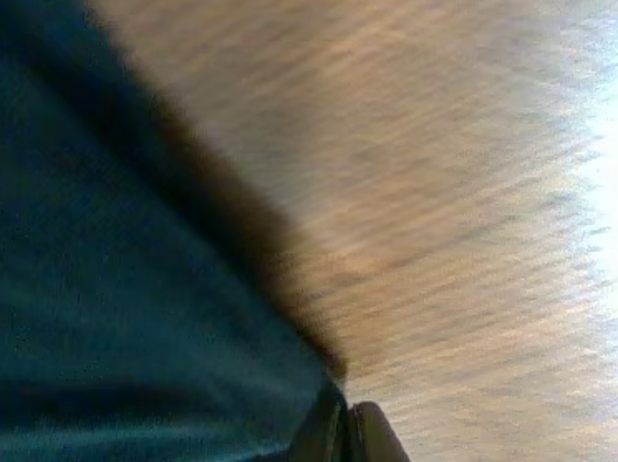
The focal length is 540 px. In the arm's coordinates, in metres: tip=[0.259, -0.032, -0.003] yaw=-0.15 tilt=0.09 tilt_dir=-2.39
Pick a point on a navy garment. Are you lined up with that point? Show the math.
Navy garment: at (67, 368)
Where the gripper would land: (345, 390)
Gap right in the image ~ -0.054 m
Gap up in the image ~ 0.003 m
Image right, in the arm's axes = (cos(yaw), sin(yaw)) = (cos(-0.15), sin(-0.15)) = (0.989, -0.149)
Image up, in the arm's axes = (-sin(yaw), cos(yaw)) = (0.149, 0.989)
Move = gap right * image right + gap up * image up = -0.054 * (0.989, -0.149) + 0.003 * (0.149, 0.989) = (-0.053, 0.011) m
Goal = tip + move = (0.259, -0.032) + (-0.053, 0.011) = (0.206, -0.021) m
Length of the move = sqrt((-0.053)**2 + 0.011**2) = 0.054 m
Lined up (within 0.02 m)? 0.054 >= 0.02, so no
